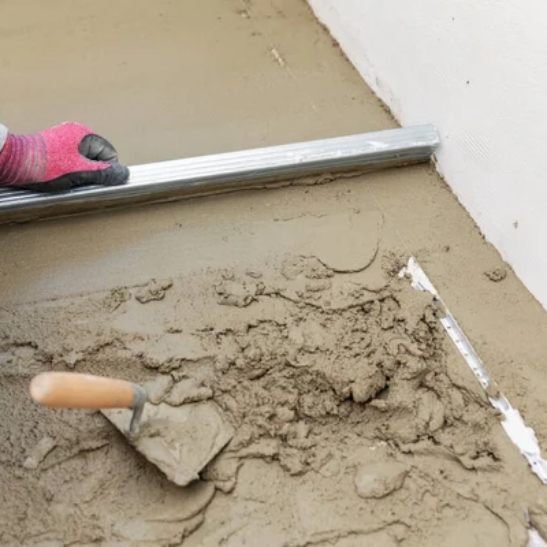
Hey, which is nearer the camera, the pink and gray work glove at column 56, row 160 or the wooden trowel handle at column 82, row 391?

The wooden trowel handle

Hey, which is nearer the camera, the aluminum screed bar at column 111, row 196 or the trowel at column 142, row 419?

The trowel

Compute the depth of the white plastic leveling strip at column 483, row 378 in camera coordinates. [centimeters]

131.3 centimeters

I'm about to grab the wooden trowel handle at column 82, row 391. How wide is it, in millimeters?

33 millimeters

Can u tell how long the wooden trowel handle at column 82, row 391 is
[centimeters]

10.5 centimeters

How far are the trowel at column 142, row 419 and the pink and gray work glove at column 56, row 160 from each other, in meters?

0.377 meters

